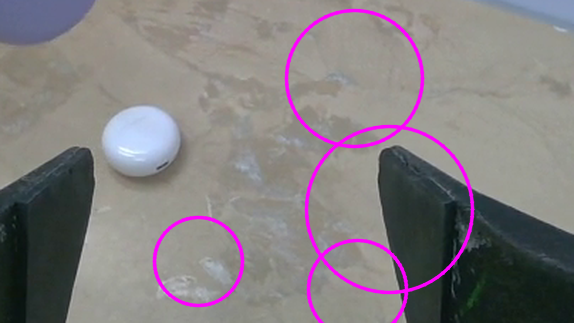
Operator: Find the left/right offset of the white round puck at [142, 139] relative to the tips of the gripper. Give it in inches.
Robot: left 2.3 inches
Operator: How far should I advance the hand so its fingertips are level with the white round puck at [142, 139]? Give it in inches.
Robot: 4.6 inches
